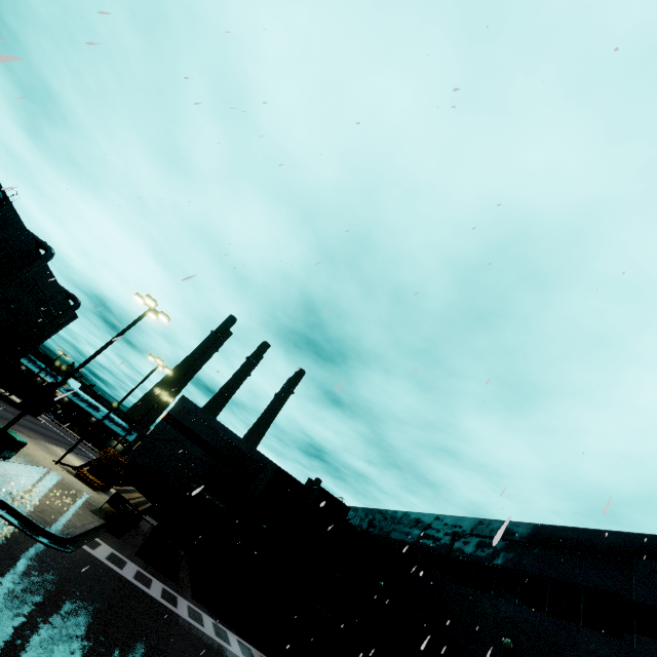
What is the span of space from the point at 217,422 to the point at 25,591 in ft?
105

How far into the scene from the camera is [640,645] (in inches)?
438

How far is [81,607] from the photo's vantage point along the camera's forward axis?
28.8 feet

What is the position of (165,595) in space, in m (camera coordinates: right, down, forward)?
(-7.05, 11.59, 14.23)

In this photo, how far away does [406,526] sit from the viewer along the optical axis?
2575 centimetres

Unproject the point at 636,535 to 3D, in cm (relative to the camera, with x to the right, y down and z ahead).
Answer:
(1233, 826, 1312)

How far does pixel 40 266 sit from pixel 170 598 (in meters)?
44.2

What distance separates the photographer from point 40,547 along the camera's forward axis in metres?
10.4

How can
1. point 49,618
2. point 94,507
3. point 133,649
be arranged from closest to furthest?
point 49,618 → point 133,649 → point 94,507

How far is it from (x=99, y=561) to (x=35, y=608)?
6431 millimetres

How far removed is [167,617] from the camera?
12125 mm

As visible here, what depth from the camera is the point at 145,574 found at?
15.1m

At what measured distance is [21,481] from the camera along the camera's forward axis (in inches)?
561

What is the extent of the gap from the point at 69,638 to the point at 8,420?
33.7 metres

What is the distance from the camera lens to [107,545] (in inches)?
602

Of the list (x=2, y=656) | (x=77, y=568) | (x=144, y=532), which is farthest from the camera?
(x=144, y=532)

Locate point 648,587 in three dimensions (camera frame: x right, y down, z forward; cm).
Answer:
(1156, 937, 1188)

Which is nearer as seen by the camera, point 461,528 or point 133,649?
point 133,649

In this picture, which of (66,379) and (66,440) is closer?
(66,379)

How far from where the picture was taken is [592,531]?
572 inches

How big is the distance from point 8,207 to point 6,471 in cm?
3463

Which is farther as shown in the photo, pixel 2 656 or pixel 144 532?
pixel 144 532

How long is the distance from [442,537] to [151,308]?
23612 mm
